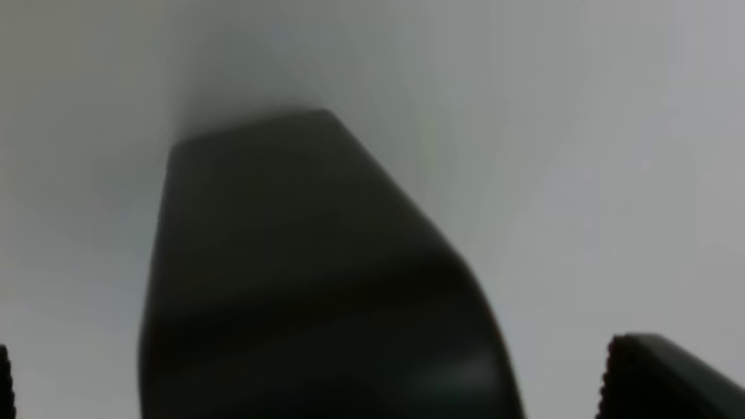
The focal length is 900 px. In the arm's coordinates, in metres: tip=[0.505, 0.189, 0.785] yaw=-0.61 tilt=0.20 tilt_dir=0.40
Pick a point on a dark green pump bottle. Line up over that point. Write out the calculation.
Dark green pump bottle: at (316, 265)
Going straight down, the gripper lands at: (264, 239)
Offset right in the image ≈ -0.002 m
Offset up in the image ≈ 0.025 m, after correcting for the viewing angle (in raw pixels, the point is below the landing spot)
Image right, in the arm's axes = (cos(yaw), sin(yaw)) = (cos(-0.61), sin(-0.61)) = (0.820, -0.573)
Image up, in the arm's axes = (-sin(yaw), cos(yaw)) = (0.573, 0.820)
Move = offset right · image right + offset up · image up = -0.002 · (0.820, -0.573) + 0.025 · (0.573, 0.820) = (0.013, 0.022) m
Target = tip + move = (0.505, 0.189) + (0.013, 0.022) = (0.518, 0.211) m
Length of the move = √(0.013² + 0.022²) = 0.026 m
Lined up already (within 0.02 m)? 0.026 ≥ 0.02, so no
